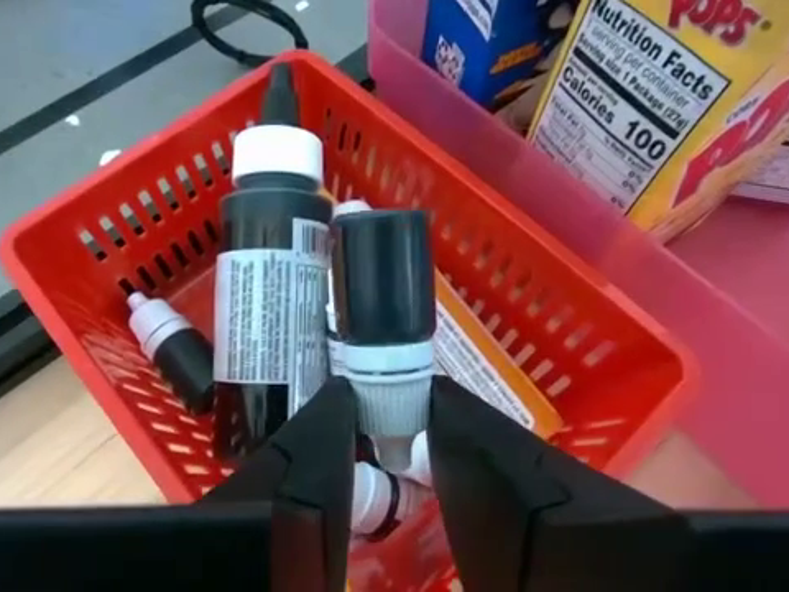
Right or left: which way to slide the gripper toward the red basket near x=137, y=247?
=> left
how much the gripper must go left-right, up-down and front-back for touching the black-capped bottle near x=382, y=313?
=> 0.2 cm left; 2.1 cm up; 0.8 cm back
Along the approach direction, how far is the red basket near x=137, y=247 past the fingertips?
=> 7.1 cm
